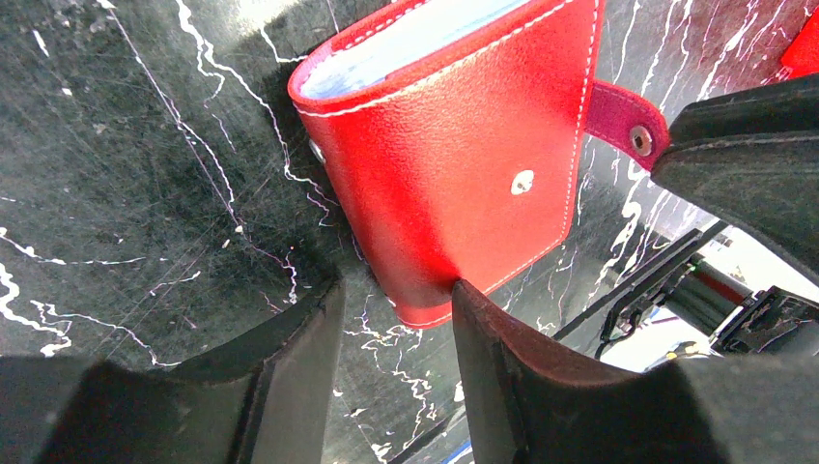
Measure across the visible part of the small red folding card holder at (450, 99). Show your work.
True size ~ 7.5 cm
Edges: (341, 203), (593, 70)
Size in the image = sqrt((593 - 341)**2 + (203 - 70)**2) = 285 px
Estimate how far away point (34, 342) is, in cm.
10.0
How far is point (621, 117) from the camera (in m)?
0.118
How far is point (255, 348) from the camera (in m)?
0.084
